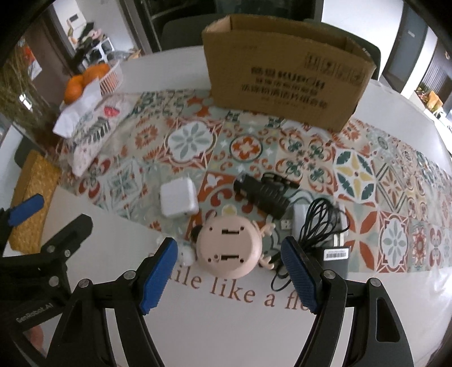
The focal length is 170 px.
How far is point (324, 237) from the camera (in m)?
0.163
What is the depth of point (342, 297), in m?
0.053
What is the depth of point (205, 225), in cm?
18.8
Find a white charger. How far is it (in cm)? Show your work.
Position in the image: (178, 194)
Opposite edges: (175, 179), (181, 216)
Size in pixels = sqrt((181 - 175)^2 + (216 - 179)^2) = 37 px
Real size: about 4.6 cm
Depth = focal length * real size / size in pixels = 170 * 4.6 / 37 = 21.1 cm
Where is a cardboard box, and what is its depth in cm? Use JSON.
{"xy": [278, 66], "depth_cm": 17.5}
